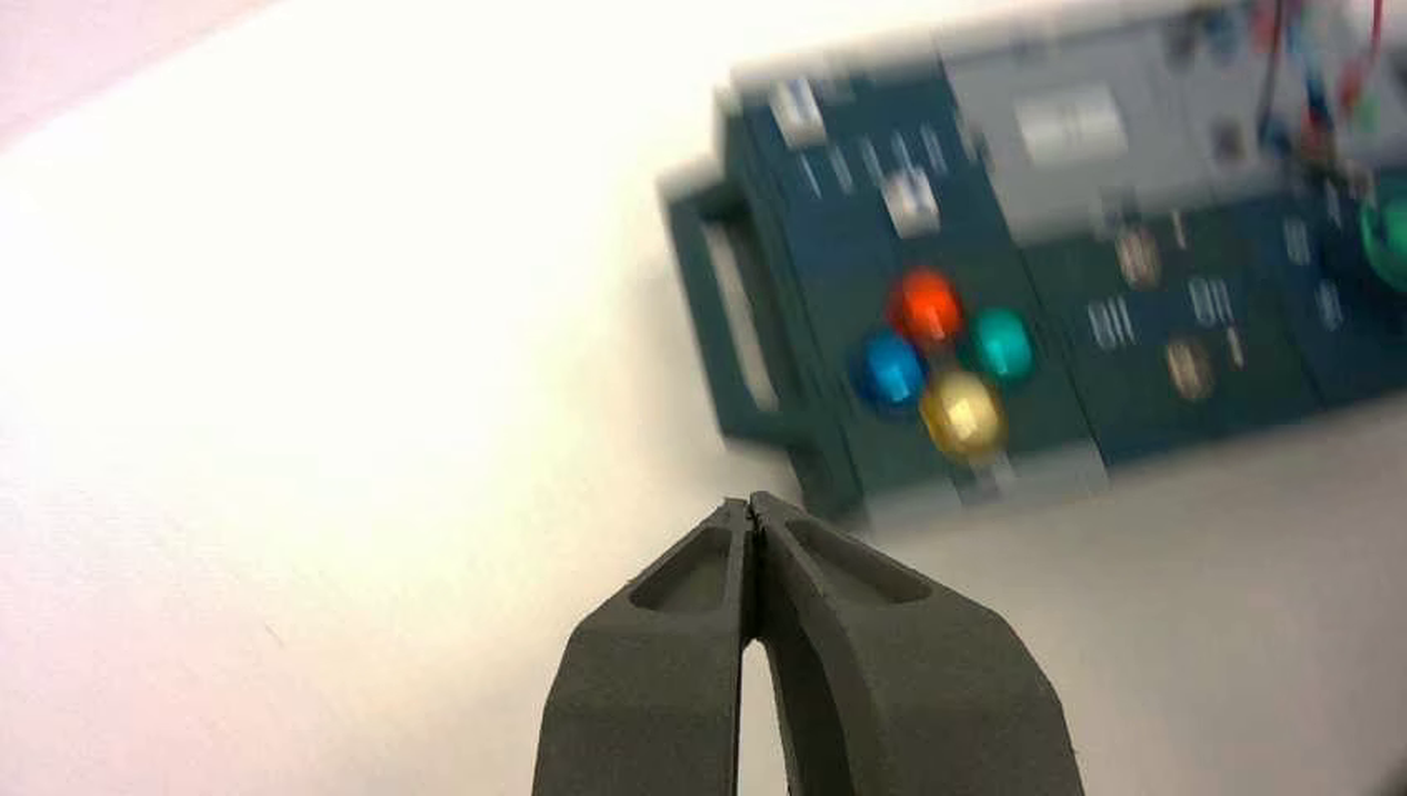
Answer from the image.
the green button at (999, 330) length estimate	1.3 inches
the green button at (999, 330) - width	0.9 inches
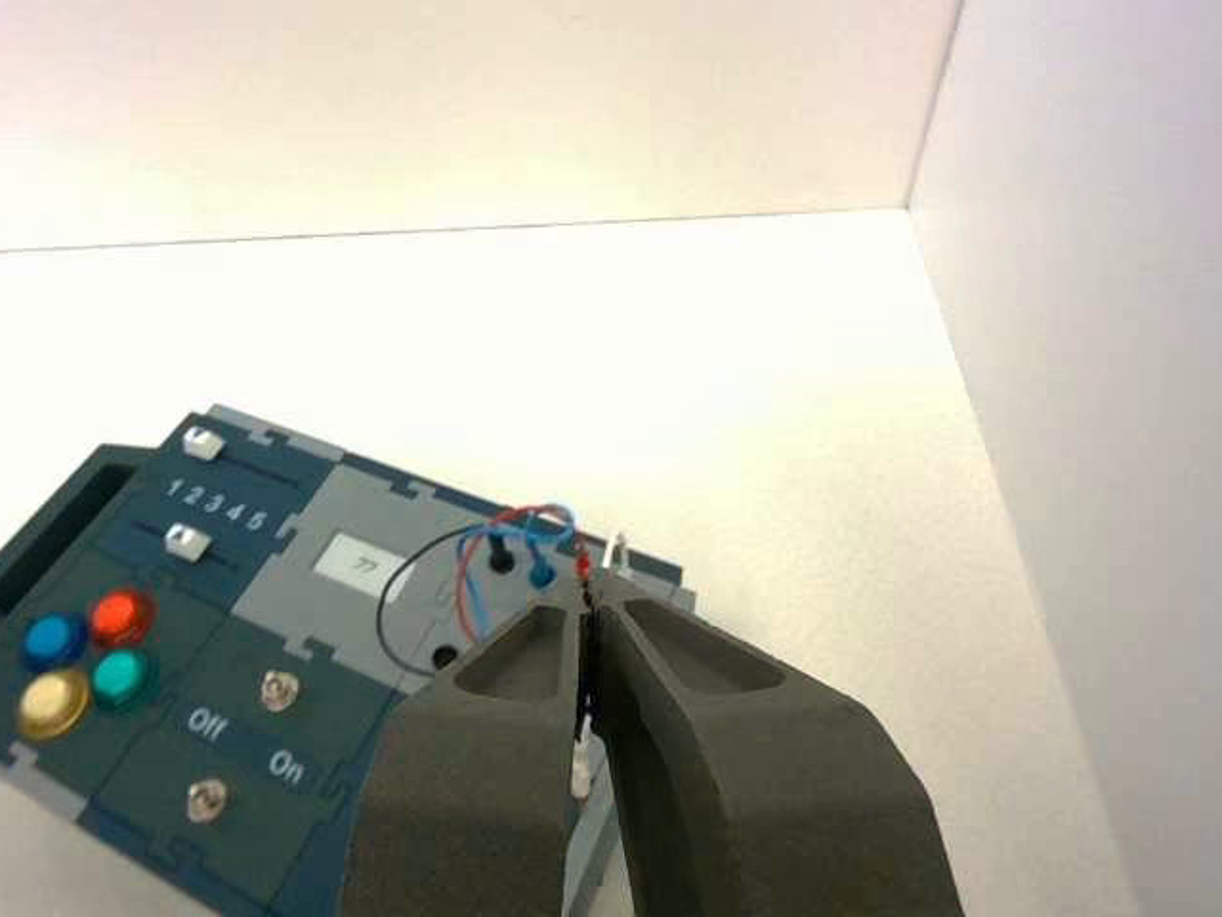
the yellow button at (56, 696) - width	1.2 inches
